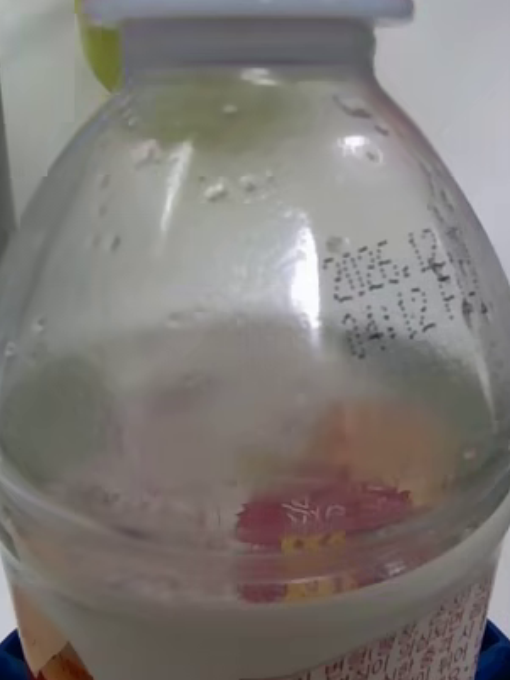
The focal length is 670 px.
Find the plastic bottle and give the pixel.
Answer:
[258, 409]

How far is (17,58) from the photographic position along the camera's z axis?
494mm

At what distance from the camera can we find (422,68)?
551 mm

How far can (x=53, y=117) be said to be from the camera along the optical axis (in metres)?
0.476

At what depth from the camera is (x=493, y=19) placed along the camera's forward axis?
590 millimetres

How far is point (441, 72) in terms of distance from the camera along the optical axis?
55.4cm

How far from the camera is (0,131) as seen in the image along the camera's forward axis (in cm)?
27.6
